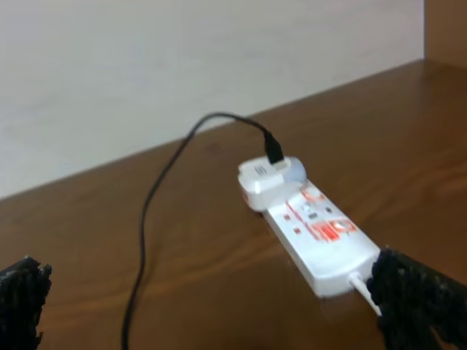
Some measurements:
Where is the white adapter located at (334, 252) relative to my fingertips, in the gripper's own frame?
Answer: Right: 114 mm, down: 112 mm and forward: 152 mm
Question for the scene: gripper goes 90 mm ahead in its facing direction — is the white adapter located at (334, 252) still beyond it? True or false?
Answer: True
